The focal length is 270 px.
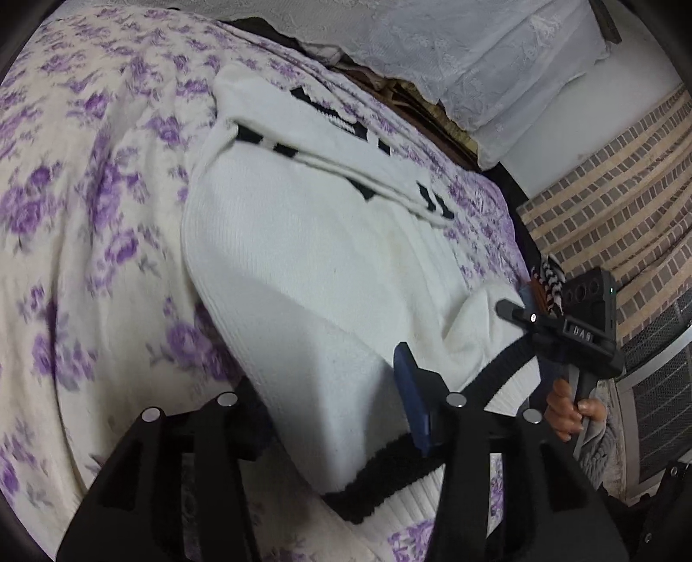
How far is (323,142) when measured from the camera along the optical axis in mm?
256

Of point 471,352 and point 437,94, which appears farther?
point 437,94

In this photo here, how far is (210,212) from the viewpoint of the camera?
0.14 m

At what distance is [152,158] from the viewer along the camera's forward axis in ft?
0.43

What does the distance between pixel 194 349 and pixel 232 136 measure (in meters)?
0.17

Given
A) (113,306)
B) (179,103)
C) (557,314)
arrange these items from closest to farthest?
(113,306) → (179,103) → (557,314)

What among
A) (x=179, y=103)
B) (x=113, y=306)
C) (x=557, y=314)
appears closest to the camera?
(x=113, y=306)

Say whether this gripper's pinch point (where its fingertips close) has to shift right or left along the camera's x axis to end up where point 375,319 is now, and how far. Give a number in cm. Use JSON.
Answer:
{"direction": "right", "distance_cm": 2.2}

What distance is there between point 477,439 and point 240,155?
0.22 metres

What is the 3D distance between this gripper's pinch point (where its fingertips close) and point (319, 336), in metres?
0.02

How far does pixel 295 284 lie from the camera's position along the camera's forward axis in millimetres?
155

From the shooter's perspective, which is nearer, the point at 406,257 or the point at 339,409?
the point at 339,409

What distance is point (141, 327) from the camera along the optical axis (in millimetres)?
92

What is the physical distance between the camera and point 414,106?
664 mm

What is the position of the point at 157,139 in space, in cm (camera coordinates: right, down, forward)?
(-13.6, -10.7, 13.9)

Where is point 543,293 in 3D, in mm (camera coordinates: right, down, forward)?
(435, 19, 462)

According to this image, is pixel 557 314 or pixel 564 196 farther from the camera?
pixel 564 196

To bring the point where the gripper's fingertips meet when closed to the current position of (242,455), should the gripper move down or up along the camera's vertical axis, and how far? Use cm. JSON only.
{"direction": "down", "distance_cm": 1.8}

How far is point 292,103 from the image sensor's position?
10.44 inches

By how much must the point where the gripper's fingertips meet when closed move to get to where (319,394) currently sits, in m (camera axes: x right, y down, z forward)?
(-0.009, 0.010, -0.029)

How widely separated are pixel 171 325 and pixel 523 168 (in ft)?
3.91

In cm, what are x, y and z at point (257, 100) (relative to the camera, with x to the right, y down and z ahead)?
(-9.0, -19.4, 22.1)

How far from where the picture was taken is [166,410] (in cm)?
8.2

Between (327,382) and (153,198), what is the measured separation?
0.461ft

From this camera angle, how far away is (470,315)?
0.21 metres

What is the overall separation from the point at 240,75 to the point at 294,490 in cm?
38.5

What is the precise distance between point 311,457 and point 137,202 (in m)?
0.16
